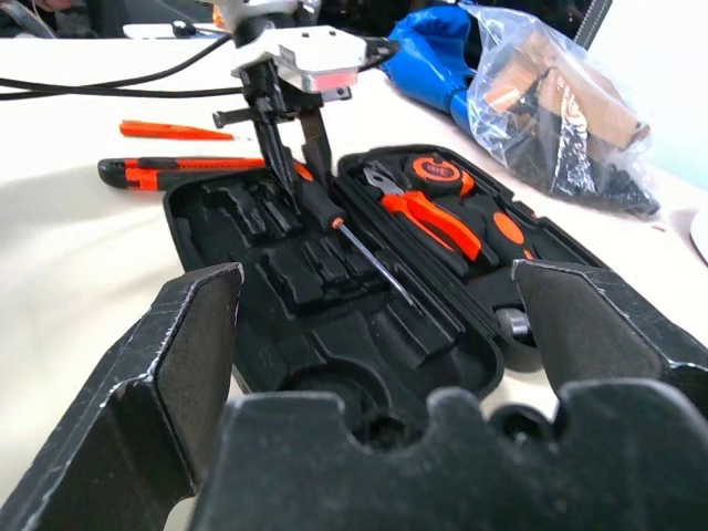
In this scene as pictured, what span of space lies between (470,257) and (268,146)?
6.77 inches

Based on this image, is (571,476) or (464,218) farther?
(464,218)

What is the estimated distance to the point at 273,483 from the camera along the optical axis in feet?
0.142

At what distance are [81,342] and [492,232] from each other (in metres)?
0.294

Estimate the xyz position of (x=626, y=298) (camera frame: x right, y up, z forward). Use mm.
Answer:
(43, -5, 68)

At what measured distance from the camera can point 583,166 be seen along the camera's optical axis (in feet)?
1.531

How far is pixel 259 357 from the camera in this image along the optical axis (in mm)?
236

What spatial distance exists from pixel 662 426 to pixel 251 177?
0.326 m

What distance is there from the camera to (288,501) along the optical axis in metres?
0.042

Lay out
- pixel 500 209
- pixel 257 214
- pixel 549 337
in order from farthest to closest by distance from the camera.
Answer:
pixel 500 209
pixel 257 214
pixel 549 337

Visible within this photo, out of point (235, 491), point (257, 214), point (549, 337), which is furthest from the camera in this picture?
point (257, 214)

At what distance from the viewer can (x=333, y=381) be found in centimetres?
23.9

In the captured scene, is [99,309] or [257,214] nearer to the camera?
[99,309]

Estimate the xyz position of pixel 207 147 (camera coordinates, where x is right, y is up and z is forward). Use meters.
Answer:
(-0.134, 0.111, 0.412)

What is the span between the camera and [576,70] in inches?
17.83

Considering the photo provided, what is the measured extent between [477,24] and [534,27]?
0.415 ft

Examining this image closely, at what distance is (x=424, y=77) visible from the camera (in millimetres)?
573

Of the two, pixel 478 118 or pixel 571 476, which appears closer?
pixel 571 476

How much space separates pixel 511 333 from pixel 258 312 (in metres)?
0.160

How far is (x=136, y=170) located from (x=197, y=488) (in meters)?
0.325

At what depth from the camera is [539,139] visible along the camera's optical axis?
46.2cm

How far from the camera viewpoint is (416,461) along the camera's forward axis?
45mm

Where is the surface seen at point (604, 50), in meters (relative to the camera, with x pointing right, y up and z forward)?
(0.421, 0.355, 0.713)
